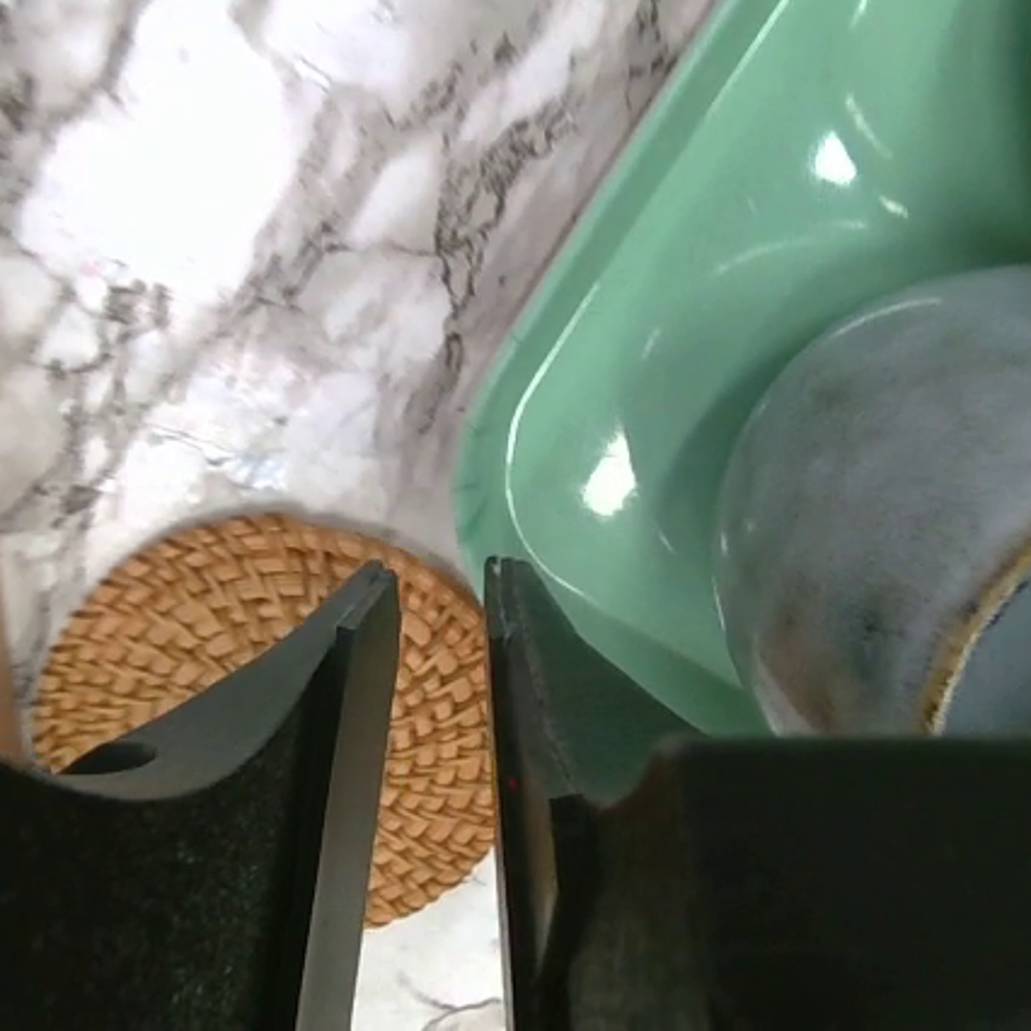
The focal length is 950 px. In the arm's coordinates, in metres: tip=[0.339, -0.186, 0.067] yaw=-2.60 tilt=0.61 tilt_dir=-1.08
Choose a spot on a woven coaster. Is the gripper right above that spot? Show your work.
Woven coaster: at (216, 594)
Where the gripper would land: (440, 490)
Offset right in the image ≈ -0.046 m
Offset up in the image ≈ -0.020 m
Image right, in the arm's axes = (cos(yaw), sin(yaw)) = (cos(-2.60), sin(-2.60)) = (-0.857, -0.516)
Image up, in the arm's axes = (-sin(yaw), cos(yaw)) = (0.516, -0.857)
Move = offset right · image right + offset up · image up = -0.046 · (-0.857, -0.516) + (-0.020) · (0.516, -0.857) = (0.029, 0.041) m
New position = tip + move = (0.339, -0.186) + (0.029, 0.041) = (0.368, -0.145) m
Distance to move = √(0.029² + 0.041²) = 0.050 m
Lined up (within 0.02 m)? 0.050 ≥ 0.02, so no
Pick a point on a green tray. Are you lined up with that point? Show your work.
Green tray: at (841, 148)
Where the gripper would land: (440, 490)
Offset right in the image ≈ 0.075 m
Offset up in the image ≈ 0.067 m
Image right, in the arm's axes = (cos(yaw), sin(yaw)) = (cos(-2.60), sin(-2.60)) = (-0.857, -0.516)
Image up, in the arm's axes = (-sin(yaw), cos(yaw)) = (0.516, -0.857)
Move = offset right · image right + offset up · image up = 0.075 · (-0.857, -0.516) + 0.067 · (0.516, -0.857) = (-0.030, -0.096) m
New position = tip + move = (0.339, -0.186) + (-0.030, -0.096) = (0.309, -0.282) m
Distance to move = √((-0.030)² + (-0.096)²) = 0.101 m
Lined up (within 0.02 m)? 0.101 ≥ 0.02, so no
